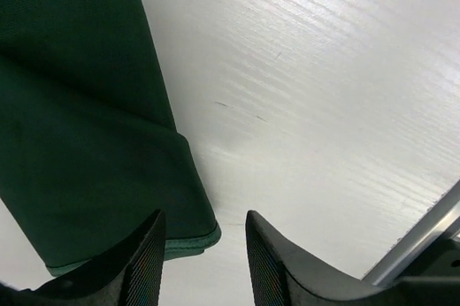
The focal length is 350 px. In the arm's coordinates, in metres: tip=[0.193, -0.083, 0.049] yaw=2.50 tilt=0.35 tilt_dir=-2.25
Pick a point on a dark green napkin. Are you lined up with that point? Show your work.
Dark green napkin: at (45, 77)
Going straight down, the gripper lands at: (204, 197)
Offset right in the image ~ -0.062 m
Offset up in the image ~ 0.056 m
Image right, in the arm's axes = (cos(yaw), sin(yaw)) = (cos(2.50), sin(2.50)) = (-0.801, 0.598)
Image up, in the arm's axes = (-sin(yaw), cos(yaw)) = (-0.598, -0.801)
Move = offset right * image right + offset up * image up = -0.062 * (-0.801, 0.598) + 0.056 * (-0.598, -0.801) = (0.016, -0.082) m
Target = tip + move = (0.193, -0.083) + (0.016, -0.082) = (0.209, -0.165) m
Length of the move = sqrt(0.016**2 + (-0.082)**2) = 0.084 m
Lined up (within 0.02 m)? 0.084 >= 0.02, so no
